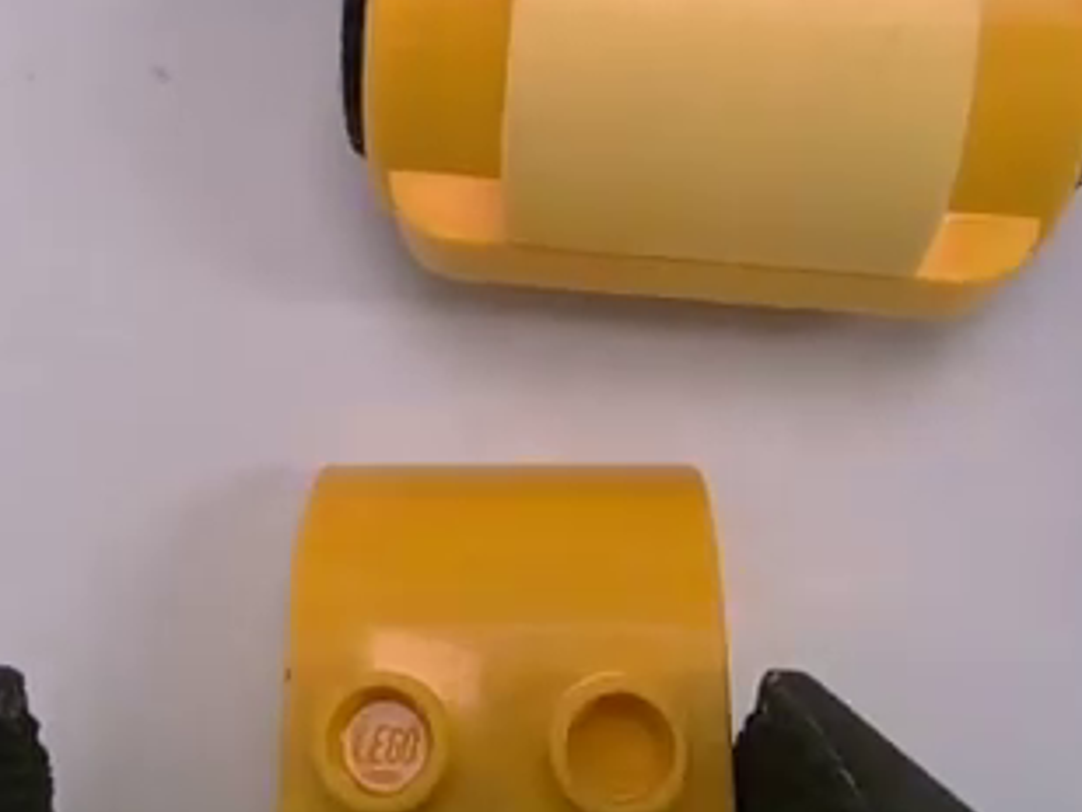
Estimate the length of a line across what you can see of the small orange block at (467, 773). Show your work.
Physical span ≈ 3.0 cm
Edge pixels: (281, 773), (733, 773)
Span in the image = 733 − 281 = 452 px
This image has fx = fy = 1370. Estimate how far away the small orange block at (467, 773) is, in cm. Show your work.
Distance from the camera = focal length × physical span ÷ span in the image = 1370 × 3.0 ÷ 452 = 9.1 cm
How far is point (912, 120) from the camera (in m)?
0.100
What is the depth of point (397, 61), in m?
0.110
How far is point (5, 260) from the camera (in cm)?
13.7
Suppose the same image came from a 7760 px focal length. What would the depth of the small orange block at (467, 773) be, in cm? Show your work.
Distance from the camera = focal length × physical span ÷ span in the image = 7760 × 3.0 ÷ 452 = 51.5 cm
